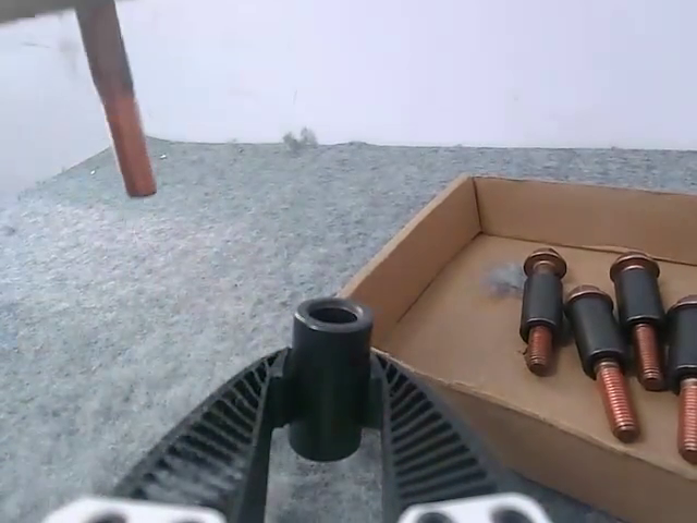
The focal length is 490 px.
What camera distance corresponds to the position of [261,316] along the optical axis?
0.967ft

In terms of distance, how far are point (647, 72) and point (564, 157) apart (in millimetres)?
78

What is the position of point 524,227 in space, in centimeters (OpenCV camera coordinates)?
(10.6, -1.8, 28.9)

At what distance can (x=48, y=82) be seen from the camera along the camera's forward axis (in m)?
0.64

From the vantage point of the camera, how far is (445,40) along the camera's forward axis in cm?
41.2

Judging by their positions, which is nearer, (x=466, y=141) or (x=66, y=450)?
(x=66, y=450)

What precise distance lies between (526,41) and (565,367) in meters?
0.28

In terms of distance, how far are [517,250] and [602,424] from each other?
0.12m

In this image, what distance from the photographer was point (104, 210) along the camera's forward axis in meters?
0.49

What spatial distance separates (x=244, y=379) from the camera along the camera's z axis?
0.11 meters

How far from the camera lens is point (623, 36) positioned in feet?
1.14

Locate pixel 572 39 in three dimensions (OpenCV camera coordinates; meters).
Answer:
(0.168, -0.161, 0.364)

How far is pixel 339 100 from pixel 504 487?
1.523 ft

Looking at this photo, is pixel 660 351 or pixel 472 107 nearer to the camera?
pixel 660 351

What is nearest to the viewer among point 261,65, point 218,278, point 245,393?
point 245,393

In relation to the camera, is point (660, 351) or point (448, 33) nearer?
point (660, 351)

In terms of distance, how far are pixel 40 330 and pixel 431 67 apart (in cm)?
36.7

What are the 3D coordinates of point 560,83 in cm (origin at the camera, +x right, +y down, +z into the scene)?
(16.9, -13.7, 38.6)

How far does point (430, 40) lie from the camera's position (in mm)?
418

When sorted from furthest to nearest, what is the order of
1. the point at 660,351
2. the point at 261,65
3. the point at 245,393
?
the point at 261,65 > the point at 660,351 > the point at 245,393

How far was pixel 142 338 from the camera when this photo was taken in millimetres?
306

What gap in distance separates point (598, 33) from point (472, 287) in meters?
0.23

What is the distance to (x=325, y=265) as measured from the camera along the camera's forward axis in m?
0.32
